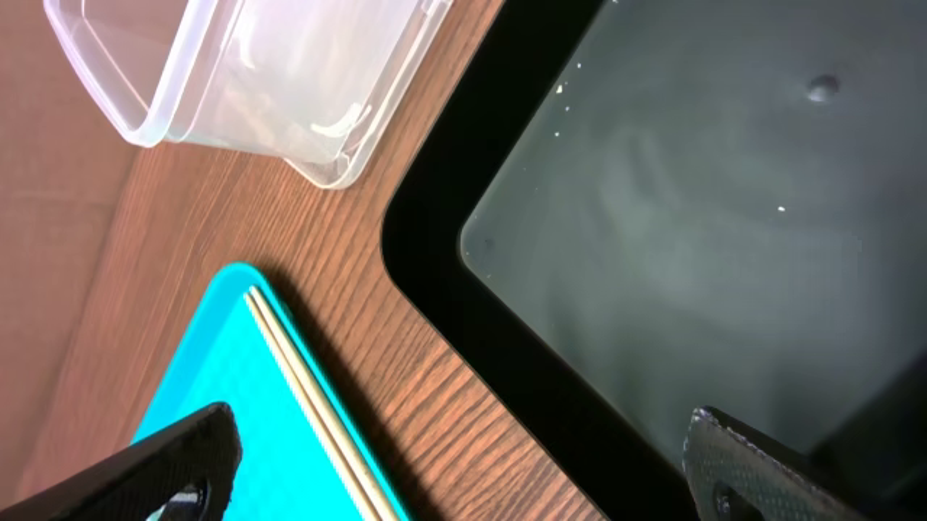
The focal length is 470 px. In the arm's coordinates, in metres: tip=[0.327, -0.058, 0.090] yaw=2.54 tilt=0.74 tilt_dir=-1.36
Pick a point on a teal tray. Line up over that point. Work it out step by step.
Teal tray: at (223, 369)
Going straight down, the gripper lands at: (606, 363)
Gap right in the picture ≈ -0.268 m
Gap up in the picture ≈ -0.031 m
Picture right, in the arm's axes = (cos(yaw), sin(yaw)) = (cos(2.54), sin(2.54)) = (-0.824, 0.566)
Picture up, in the arm's axes = (-sin(yaw), cos(yaw)) = (-0.566, -0.824)
Move = gap right × picture right + gap up × picture up = -0.268 × (-0.824, 0.566) + (-0.031) × (-0.566, -0.824) = (0.238, -0.126) m
Goal = tip + move = (0.327, -0.058) + (0.238, -0.126) = (0.565, -0.184) m
Length of the move = √(0.238² + (-0.126)²) = 0.269 m
Lined up before moving (within 0.02 m)? 0.269 ≥ 0.02, so no
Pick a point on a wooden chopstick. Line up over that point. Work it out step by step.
Wooden chopstick: at (339, 462)
Going straight down, the gripper lands at: (606, 363)
Gap right in the picture ≈ -0.137 m
Gap up in the picture ≈ -0.064 m
Picture right, in the arm's axes = (cos(yaw), sin(yaw)) = (cos(2.54), sin(2.54)) = (-0.824, 0.566)
Picture up, in the arm's axes = (-sin(yaw), cos(yaw)) = (-0.566, -0.824)
Move = gap right × picture right + gap up × picture up = -0.137 × (-0.824, 0.566) + (-0.064) × (-0.566, -0.824) = (0.149, -0.025) m
Goal = tip + move = (0.327, -0.058) + (0.149, -0.025) = (0.476, -0.083) m
Length of the move = √(0.149² + (-0.025)²) = 0.151 m
Lined up before moving (within 0.02 m)? 0.151 ≥ 0.02, so no
